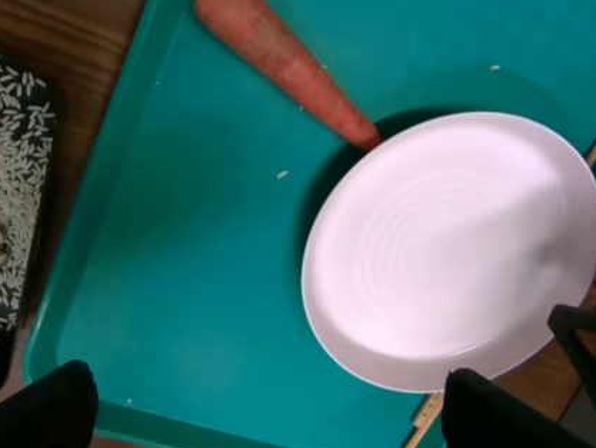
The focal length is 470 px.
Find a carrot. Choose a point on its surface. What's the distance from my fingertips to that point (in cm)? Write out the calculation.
Where the fingertips would meet: at (267, 386), depth ≈ 9.5 cm
Carrot: at (236, 15), depth ≈ 21.7 cm
Ahead = object depth - fingertip depth = 21.7 - 9.5 = 12.2 cm
Right of the fingertips ≈ -1.6 cm
Down from the fingertips ≈ -13.0 cm
Straight-line distance = √(ahead² + right² + down²) = √(12.2² + (-1.6)² + (-13.0)²) = 17.9 cm
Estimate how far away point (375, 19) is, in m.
0.25
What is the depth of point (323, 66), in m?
0.26
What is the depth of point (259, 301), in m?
0.30
